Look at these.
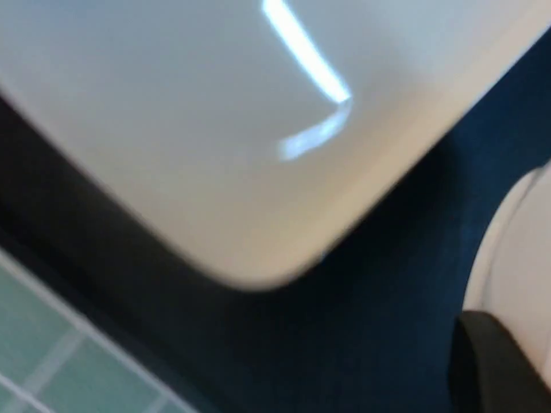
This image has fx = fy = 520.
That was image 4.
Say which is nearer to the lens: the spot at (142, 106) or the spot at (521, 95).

The spot at (142, 106).

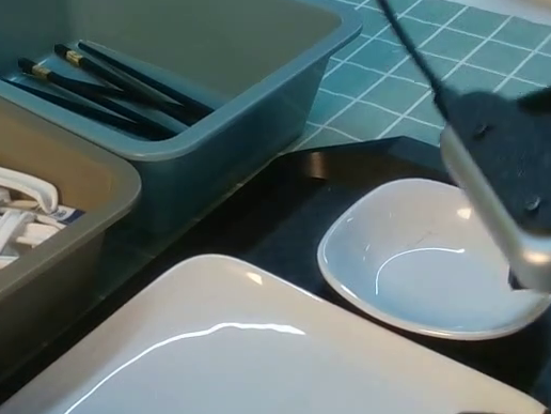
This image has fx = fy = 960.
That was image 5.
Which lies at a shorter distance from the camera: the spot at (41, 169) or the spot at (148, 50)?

The spot at (41, 169).

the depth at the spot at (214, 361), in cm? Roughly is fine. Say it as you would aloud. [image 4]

Twenty-four centimetres.

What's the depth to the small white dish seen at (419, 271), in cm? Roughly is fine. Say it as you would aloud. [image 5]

Fifty-nine centimetres.

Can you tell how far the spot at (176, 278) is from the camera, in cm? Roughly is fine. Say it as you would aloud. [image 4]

Twenty-three centimetres.

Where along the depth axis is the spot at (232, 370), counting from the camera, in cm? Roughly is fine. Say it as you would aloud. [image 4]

Twenty-four centimetres.

